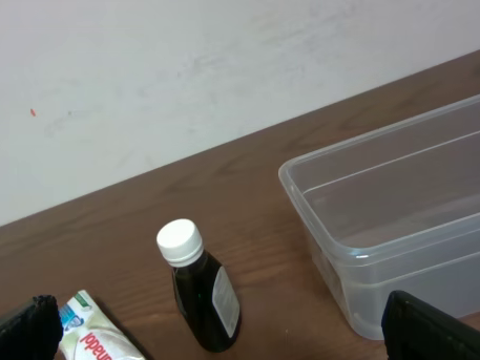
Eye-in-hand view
Q: The white cap at pixel 180,237 left of the gripper?
A: yes
Q: I want to touch the white packet at pixel 100,352. How should I move, in my own frame? Use cm.
A: 9.2 centimeters left; 16.8 centimeters down; 11.8 centimeters forward
Q: from the fingertips, is the dark bottle at pixel 205,294 under 10 centimeters away
A: no
